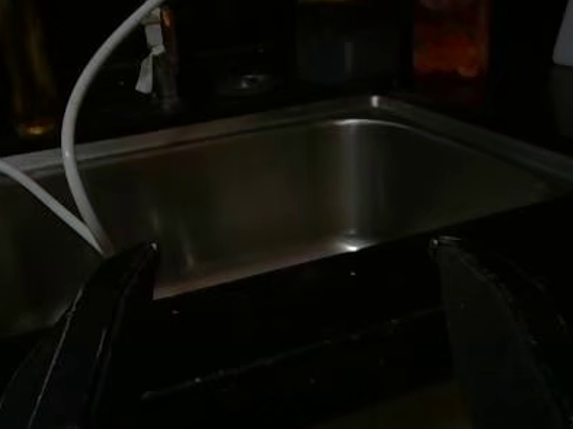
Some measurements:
<question>Depth estimate for the point at x=119, y=127, please. Answer in cm. Answer in a sentence.</question>
<answer>From where the picture was taken, the point at x=119, y=127 is about 67.8 cm away.</answer>
<question>I need to know which of the point at x=118, y=240 and the point at x=57, y=339 is farther from the camera. Answer in a sentence.</question>
<answer>Of the point at x=118, y=240 and the point at x=57, y=339, the one sitting further away is the point at x=118, y=240.</answer>
<question>Please report the distance between the lens and the point at x=37, y=150. Answer in cm. Answer in a sentence.</question>
<answer>Relative to the camera, the point at x=37, y=150 sits at a depth of 63.4 cm.</answer>
<question>From this vantage point, how far off is the point at x=444, y=5, in cm? Answer in a sentence.</question>
<answer>From the look of it, the point at x=444, y=5 is 70.0 cm from the camera.</answer>
<question>Which one is more in the foreground, the point at x=159, y=83 or the point at x=451, y=281? Answer in a sentence.</question>
<answer>Of the point at x=451, y=281 and the point at x=159, y=83, the one nearer the lens is the point at x=451, y=281.</answer>
<question>So how far is the point at x=159, y=83 from the point at x=37, y=150, in cm? Answer in a sentence.</question>
<answer>As the crow flies, the point at x=159, y=83 to the point at x=37, y=150 is 16.2 cm.</answer>
